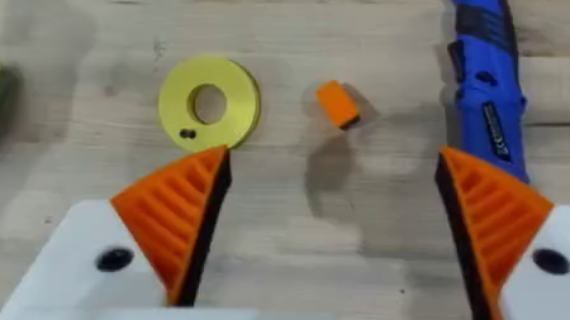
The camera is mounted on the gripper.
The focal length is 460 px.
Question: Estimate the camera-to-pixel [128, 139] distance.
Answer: 452 millimetres

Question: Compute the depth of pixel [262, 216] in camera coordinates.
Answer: 433 millimetres

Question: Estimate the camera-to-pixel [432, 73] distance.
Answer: 403 millimetres

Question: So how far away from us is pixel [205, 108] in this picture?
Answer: 436 millimetres

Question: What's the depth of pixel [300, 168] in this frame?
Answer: 425 millimetres

